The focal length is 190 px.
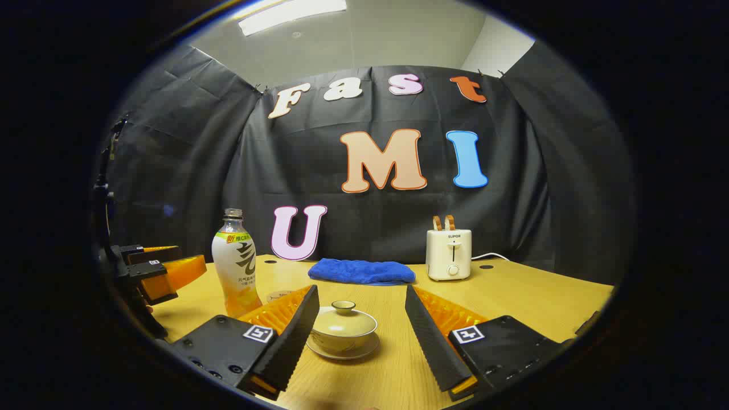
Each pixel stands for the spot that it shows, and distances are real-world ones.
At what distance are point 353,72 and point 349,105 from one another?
0.432 m

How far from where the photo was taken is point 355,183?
84.9 centimetres

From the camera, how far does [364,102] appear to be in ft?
2.882

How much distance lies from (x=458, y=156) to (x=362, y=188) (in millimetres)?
486

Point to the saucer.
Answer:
[343,351]

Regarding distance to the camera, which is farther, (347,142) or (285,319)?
(347,142)

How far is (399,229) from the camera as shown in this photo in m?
0.816

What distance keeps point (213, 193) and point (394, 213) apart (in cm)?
109.2

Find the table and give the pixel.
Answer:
[541,301]

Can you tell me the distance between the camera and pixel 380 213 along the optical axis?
83.4cm

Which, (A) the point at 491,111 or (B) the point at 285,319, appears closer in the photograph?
(B) the point at 285,319

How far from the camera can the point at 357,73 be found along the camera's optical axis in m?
0.935

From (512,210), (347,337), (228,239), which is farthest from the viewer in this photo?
(512,210)

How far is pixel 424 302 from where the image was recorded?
11.1 cm

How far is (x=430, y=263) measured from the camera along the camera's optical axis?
527 mm

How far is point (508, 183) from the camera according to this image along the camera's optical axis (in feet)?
2.094

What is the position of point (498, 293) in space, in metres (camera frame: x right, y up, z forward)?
(0.321, -0.230, 0.308)

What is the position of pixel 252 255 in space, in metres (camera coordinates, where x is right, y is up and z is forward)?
(-0.155, -0.071, 0.208)

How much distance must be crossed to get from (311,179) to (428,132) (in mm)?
647
